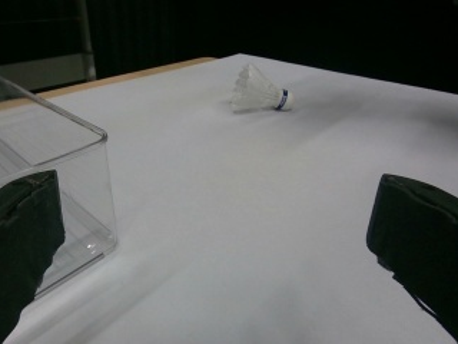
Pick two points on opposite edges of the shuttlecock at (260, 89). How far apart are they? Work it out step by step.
True size ≈ 4.7 cm
Endpoints: (260, 72), (262, 109)
Size in pixels = √((262 - 260)² + (109 - 72)²) = 37 px
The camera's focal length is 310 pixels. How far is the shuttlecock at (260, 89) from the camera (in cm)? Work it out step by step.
Depth = focal length × true size / size in pixels = 310 × 4.7 / 37 = 39.4 cm
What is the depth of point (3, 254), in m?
0.067
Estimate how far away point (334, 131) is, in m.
0.364
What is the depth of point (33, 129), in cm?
23.7
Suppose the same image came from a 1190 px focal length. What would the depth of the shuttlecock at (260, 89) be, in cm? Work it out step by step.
Depth = focal length × true size / size in pixels = 1190 × 4.7 / 37 = 151.2 cm
